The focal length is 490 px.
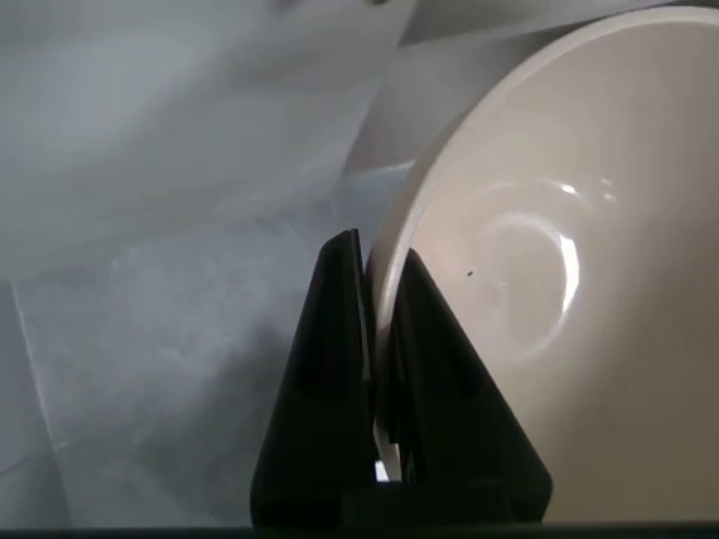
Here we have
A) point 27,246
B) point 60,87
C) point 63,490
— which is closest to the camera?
point 60,87

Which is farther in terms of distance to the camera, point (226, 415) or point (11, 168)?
point (226, 415)

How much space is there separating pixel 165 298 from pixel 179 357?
8.2 centimetres

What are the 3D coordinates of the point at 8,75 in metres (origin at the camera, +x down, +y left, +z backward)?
(-0.077, 0.139, -0.184)

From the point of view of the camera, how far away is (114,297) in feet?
2.067

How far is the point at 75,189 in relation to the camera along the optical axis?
0.330 meters

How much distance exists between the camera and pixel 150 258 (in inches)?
25.09

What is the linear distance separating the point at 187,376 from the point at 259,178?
0.344 m

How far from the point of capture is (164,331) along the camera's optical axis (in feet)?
2.113

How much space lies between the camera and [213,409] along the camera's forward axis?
65.8 centimetres

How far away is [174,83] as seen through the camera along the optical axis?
8.93 inches

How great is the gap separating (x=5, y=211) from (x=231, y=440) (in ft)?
1.438

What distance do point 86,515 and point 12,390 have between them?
21.3cm

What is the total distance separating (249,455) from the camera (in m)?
0.667

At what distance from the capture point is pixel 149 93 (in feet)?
0.753

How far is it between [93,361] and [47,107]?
50.7 centimetres

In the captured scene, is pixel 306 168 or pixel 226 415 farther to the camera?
pixel 226 415

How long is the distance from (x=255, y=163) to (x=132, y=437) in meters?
0.462

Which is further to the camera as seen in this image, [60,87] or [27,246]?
[27,246]

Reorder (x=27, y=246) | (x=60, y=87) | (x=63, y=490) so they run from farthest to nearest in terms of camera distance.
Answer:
1. (x=63, y=490)
2. (x=27, y=246)
3. (x=60, y=87)

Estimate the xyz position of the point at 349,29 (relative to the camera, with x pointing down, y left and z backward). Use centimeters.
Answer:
(-11.1, 0.5, -22.5)

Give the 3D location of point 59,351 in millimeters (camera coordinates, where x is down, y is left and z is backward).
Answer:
(109, 400, -621)

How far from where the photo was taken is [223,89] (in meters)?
0.245
